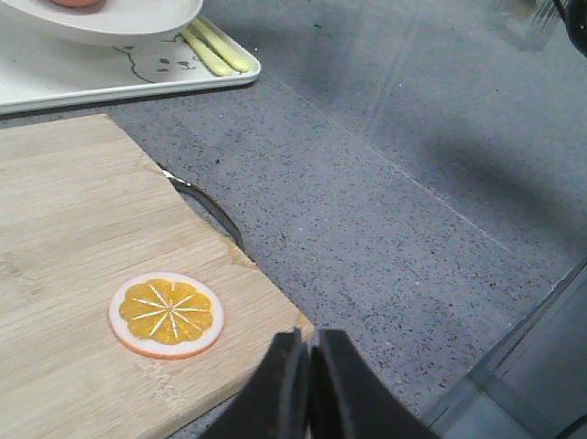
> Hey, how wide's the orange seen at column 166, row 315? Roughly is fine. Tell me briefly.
About 6 centimeters across.
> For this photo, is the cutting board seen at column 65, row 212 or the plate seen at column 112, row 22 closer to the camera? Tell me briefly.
The cutting board is in front.
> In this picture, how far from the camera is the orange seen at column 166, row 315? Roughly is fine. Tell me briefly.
It's about 29 centimeters away.
